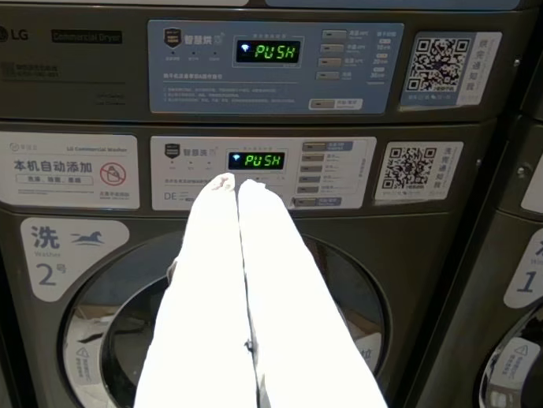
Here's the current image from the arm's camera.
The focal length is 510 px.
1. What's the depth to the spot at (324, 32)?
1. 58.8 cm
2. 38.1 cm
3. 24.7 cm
1
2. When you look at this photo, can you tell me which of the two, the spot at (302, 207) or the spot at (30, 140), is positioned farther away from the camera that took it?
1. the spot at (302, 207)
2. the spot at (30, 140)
1
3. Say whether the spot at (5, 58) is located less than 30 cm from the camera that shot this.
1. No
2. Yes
1
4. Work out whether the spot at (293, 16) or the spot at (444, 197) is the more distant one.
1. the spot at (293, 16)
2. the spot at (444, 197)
2
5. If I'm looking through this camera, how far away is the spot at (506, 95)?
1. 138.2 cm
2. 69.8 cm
2
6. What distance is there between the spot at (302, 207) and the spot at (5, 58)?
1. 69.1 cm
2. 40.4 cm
2
